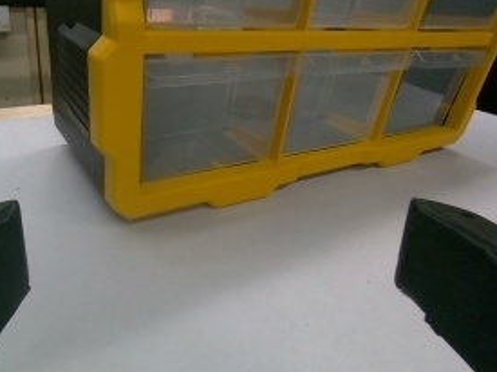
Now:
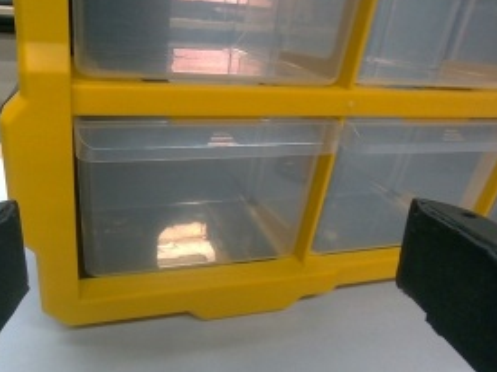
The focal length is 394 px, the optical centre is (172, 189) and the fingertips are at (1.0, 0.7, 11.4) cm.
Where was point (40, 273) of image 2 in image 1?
[115, 176]
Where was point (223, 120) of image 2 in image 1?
[228, 55]
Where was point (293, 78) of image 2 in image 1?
[269, 24]
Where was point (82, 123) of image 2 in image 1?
[145, 60]
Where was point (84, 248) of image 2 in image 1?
[143, 156]
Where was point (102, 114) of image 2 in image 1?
[159, 53]
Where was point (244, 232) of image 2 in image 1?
[229, 147]
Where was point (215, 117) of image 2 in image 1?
[225, 53]
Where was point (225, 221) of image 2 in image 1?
[213, 142]
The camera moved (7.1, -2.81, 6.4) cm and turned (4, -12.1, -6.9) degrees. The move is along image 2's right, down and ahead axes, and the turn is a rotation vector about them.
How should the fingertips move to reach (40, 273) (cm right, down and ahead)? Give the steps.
Match in image 1: (115, 176)
Lens distortion: small
Corrected for the turn = (115, 176) rotated by (-4, 12.1, 6.9) degrees = (199, 202)
Shift in x = 199 - 40 = 159 px
Pixels from centre = 199 - 172 = 27 px
Depth = (focal length * move right - pixels from centre * move ahead) / shift = (394 * 7.1 - 27 * 6.4) / 159 = (2797.4 - 172.8) / 159 = 2624.6 / 159 = 16.5 cm
Right of the camera = (x - centre x) * depth / focal length = (40 - 172) * 16.5 / 394 = -5.5 cm
Down from the camera = (y - centre y) * depth / focal length = (273 - 189) * 16.5 / 394 = 3.5 cm
From the fingertips = (right, down, depth) - fingertips = (-5.5, 3.5, 16.5) - (1.0, 0.7, 11.4) = (-6.5, 2.8, 5.1) cm
Would the fingertips close on that exact spot? no
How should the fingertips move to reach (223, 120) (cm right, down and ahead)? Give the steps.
Match in image 1: (228, 55)
Lens distortion: small
Corrected for the turn = (228, 55) rotated by (-4, 12.1, 6.9) degrees = (330, 91)
Shift in x = 330 - 223 = 107 px
Pixels from centre = 330 - 172 = 158 px
Depth = (focal length * move right - pixels from centre * move ahead) / shift = (394 * 7.1 - 158 * 6.4) / 107 = (2797.4 - 1011.2) / 107 = 1786.2 / 107 = 16.7 cm
Right of the camera = (x - centre x) * depth / focal length = (223 - 172) * 16.7 / 394 = 2.2 cm
Down from the camera = (y - centre y) * depth / focal length = (120 - 189) * 16.7 / 394 = -2.9 cm
From the fingertips = (right, down, depth) - fingertips = (2.2, -2.9, 16.7) - (1.0, 0.7, 11.4) = (1.2, -3.6, 5.3) cm
Would the fingertips close on that exact spot? no
